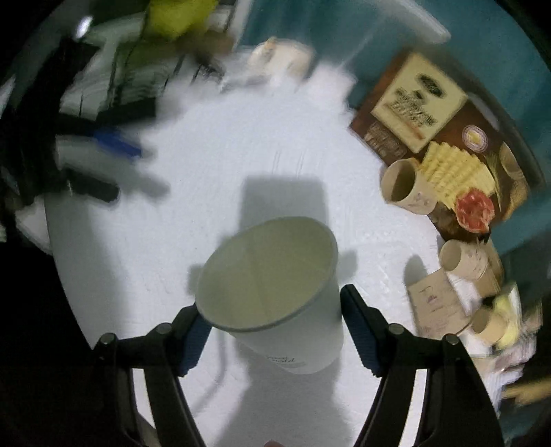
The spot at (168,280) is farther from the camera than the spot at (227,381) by 0.024 m.
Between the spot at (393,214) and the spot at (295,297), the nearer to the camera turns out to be the spot at (295,297).
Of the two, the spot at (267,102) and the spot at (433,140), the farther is the spot at (267,102).
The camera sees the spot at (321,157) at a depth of 0.292 m.
